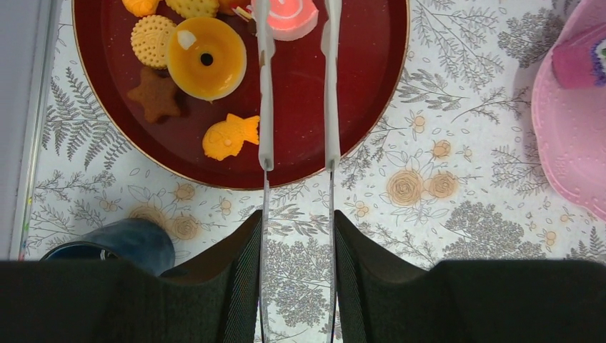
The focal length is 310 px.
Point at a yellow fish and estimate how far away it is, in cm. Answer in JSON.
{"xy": [226, 136], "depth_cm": 29.4}
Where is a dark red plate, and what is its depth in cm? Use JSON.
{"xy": [375, 19], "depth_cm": 29.8}
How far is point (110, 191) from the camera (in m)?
0.32
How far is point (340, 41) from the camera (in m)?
0.30
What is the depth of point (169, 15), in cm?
28.8
